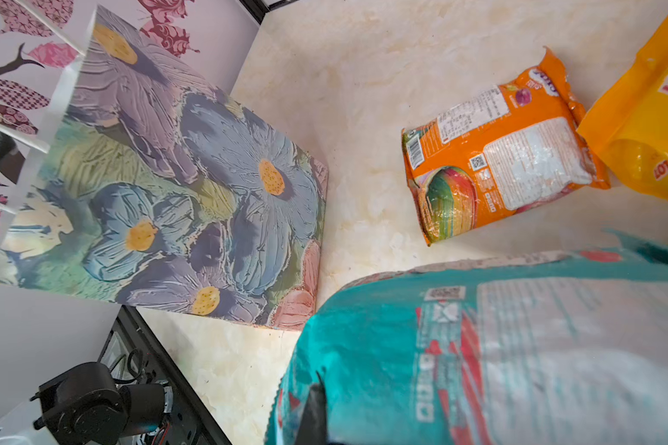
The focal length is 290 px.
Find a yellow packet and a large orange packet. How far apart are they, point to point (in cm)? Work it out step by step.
Yellow packet: pixel (666, 127), depth: about 17.0 cm
Large orange packet: pixel (500, 156), depth: about 24.9 cm
Gap across the image: about 5.1 cm
Depth gap = 24.9 - 17.0 = 7.9 cm
Straight-line distance = sqrt(gap across the image^2 + depth gap^2) = sqrt(5.1^2 + 7.9^2) = 9.4 cm
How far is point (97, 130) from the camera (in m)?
0.169
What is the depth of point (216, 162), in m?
0.239
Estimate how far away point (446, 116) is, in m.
0.298
